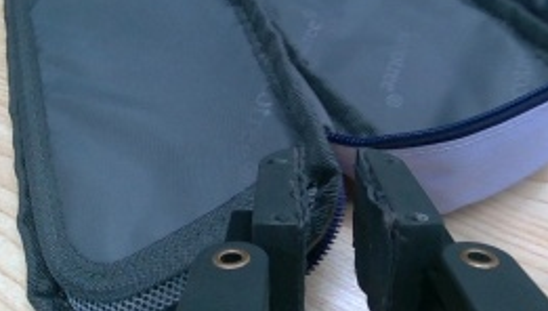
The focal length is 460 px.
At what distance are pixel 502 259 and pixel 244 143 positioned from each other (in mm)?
110

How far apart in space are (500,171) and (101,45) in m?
0.17

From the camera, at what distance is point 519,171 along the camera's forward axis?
0.15 m

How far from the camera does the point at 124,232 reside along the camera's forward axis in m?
0.15

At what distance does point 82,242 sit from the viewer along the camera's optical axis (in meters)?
0.14

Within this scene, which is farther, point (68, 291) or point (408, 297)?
point (68, 291)

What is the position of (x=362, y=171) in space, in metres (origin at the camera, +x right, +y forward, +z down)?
(0.019, 0.095, 0.003)

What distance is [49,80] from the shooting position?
196 millimetres

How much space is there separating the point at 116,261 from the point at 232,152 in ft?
0.18

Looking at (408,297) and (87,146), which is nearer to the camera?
(408,297)

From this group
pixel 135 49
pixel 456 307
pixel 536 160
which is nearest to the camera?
pixel 456 307

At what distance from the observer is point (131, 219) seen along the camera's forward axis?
0.495 ft

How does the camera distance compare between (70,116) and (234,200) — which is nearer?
(234,200)

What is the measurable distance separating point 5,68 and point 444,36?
0.20 metres

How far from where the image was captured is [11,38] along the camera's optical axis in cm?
20.9

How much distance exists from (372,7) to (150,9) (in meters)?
0.10

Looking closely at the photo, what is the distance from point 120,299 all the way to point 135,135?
0.07 metres

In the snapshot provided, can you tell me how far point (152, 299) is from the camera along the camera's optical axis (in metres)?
0.12

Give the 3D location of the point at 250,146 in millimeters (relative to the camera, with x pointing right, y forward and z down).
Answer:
(-8, 165, -3)

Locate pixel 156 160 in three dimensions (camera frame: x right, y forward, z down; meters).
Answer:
(-0.043, 0.168, 0.002)

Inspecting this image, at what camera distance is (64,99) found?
0.19 m

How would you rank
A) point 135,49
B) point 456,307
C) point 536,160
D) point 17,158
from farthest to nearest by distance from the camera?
point 135,49
point 17,158
point 536,160
point 456,307

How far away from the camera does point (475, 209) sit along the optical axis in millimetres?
161
